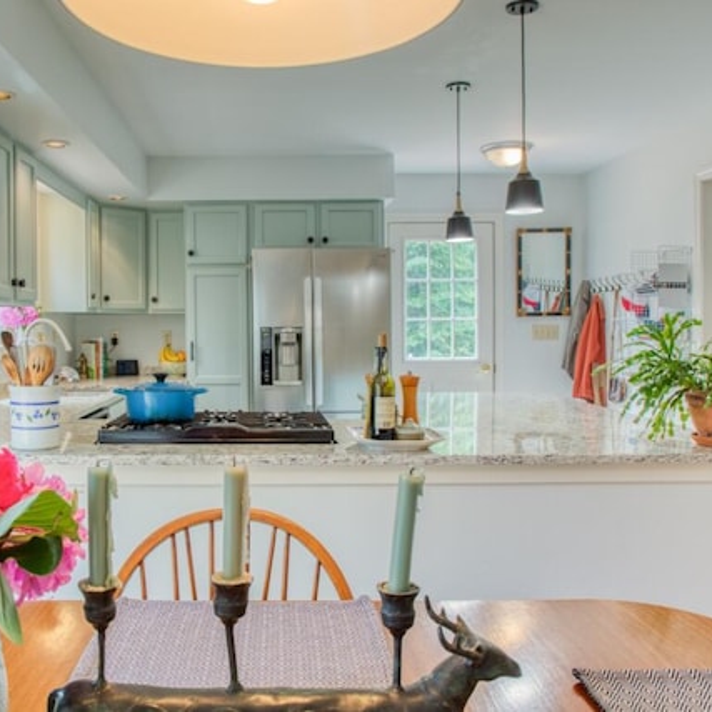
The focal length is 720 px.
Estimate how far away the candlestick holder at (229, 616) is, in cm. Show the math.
Edges: (236, 577), (232, 693)
True size ≈ 9.2 cm
Size in the image = √((236 − 232)² + (693 − 577)²) = 116 px
Depth = focal length × true size / size in the image = 720 × 9.2 / 116 = 57.1 cm
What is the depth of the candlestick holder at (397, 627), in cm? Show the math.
Edges: (400, 590), (395, 689)
True size ≈ 8.2 cm
Size in the image = √((400 − 395)² + (689 − 590)²) = 99 px
Depth = focal length × true size / size in the image = 720 × 8.2 / 99 = 59.6 cm
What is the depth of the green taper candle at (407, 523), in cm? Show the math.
Edges: (412, 468), (398, 592)
True size ≈ 10.1 cm
Size in the image = √((412 − 398)² + (592 − 468)²) = 125 px
Depth = focal length × true size / size in the image = 720 × 10.1 / 125 = 58.2 cm
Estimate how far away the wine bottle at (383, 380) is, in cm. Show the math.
Edges: (383, 333), (382, 440)
True size ≈ 30.1 cm
Size in the image = √((383 − 382)² + (440 − 333)²) = 107 px
Depth = focal length × true size / size in the image = 720 × 30.1 / 107 = 202.5 cm
